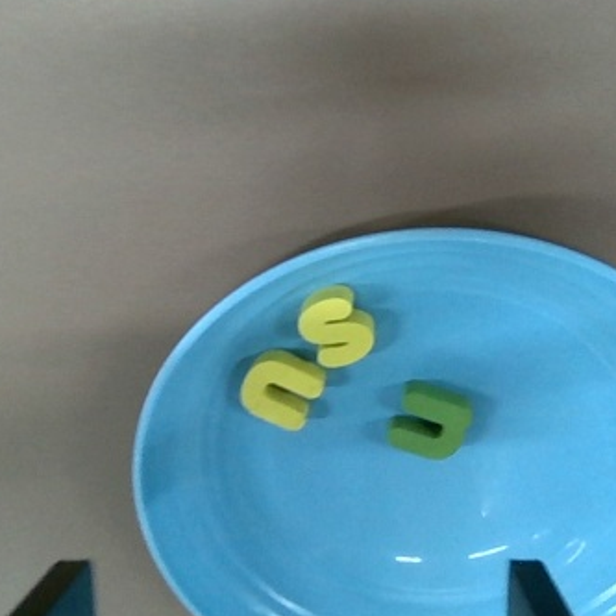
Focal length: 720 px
Right now, the blue plate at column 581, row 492 is 120mm from the gripper tips.
